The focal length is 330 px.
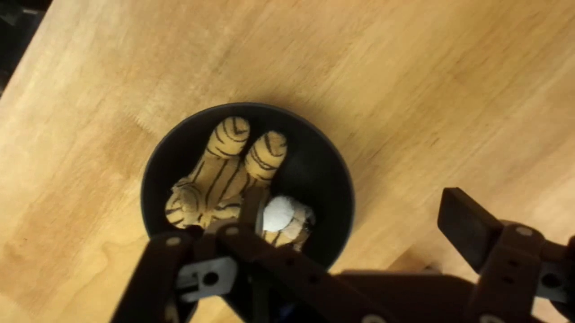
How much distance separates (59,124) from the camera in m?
0.315

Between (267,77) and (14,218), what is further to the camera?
(14,218)

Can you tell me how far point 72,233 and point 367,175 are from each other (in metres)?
0.315

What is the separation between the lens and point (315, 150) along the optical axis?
0.276 m

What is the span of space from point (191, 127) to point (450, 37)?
228mm

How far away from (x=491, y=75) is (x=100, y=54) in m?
0.345

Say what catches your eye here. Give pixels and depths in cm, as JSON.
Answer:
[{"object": "stuffed animal", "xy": [220, 176], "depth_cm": 26.5}, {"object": "bowl", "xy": [321, 179], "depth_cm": 29.1}]

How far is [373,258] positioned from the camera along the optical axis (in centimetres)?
34.8

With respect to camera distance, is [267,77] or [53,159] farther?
[53,159]

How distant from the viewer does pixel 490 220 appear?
0.126 meters

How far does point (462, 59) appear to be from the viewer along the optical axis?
28.5cm

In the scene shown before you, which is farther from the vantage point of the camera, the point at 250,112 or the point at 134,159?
the point at 134,159

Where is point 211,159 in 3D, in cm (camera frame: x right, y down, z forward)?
(-6.3, -0.3, 26.9)

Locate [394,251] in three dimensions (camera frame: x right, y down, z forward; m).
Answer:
(0.111, 0.093, 0.345)

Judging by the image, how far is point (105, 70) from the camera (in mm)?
299

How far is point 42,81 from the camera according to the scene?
304 mm

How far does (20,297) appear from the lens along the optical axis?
37.9 centimetres

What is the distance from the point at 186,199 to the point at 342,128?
0.152m
